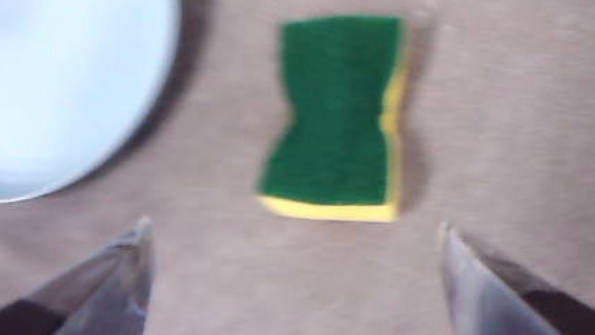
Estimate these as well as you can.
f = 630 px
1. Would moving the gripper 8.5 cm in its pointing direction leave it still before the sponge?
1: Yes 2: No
1
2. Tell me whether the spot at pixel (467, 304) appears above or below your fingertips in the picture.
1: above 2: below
2
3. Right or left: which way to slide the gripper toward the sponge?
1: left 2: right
2
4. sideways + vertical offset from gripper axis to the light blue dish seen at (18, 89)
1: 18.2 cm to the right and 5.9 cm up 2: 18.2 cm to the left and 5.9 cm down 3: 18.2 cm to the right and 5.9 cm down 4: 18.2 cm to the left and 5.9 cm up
2
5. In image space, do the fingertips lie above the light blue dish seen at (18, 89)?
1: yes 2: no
2
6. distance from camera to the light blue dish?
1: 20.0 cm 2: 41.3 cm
2
